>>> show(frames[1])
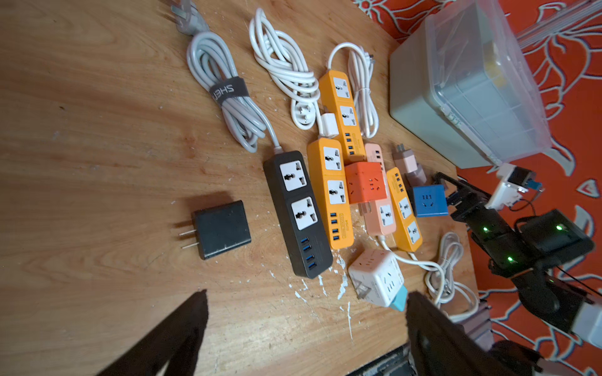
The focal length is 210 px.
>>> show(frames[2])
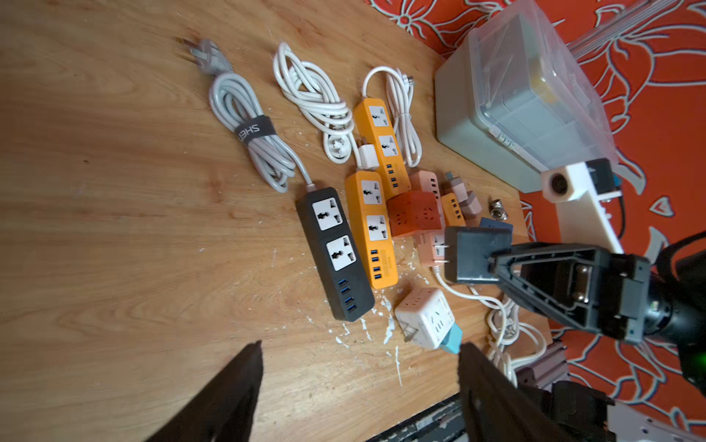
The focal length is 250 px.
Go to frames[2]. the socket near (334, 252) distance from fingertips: 21.1cm
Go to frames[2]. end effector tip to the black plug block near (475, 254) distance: 16.1cm
